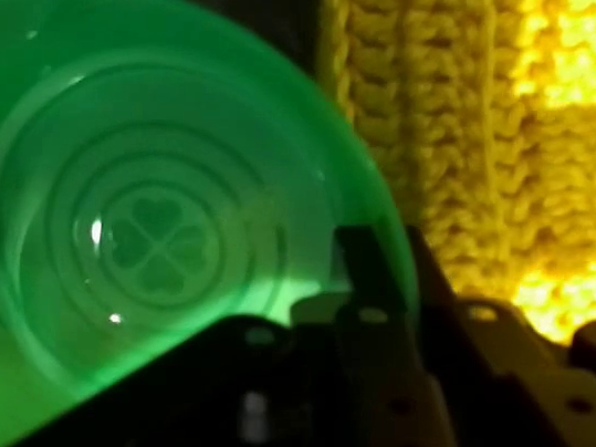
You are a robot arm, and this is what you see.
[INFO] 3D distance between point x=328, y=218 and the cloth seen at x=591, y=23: 66mm
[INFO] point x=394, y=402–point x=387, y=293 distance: 40mm
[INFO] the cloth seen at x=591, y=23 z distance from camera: 158mm
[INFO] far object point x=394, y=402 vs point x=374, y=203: point x=374, y=203
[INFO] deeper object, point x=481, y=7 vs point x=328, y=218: point x=328, y=218
